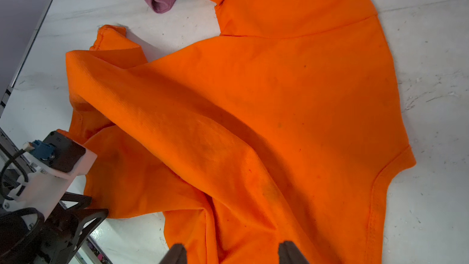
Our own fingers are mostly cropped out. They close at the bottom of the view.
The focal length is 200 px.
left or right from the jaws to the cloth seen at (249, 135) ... right
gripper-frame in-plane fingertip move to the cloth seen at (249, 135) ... right by 2.1 cm, down by 2.2 cm
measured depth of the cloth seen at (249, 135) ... 25.3 cm
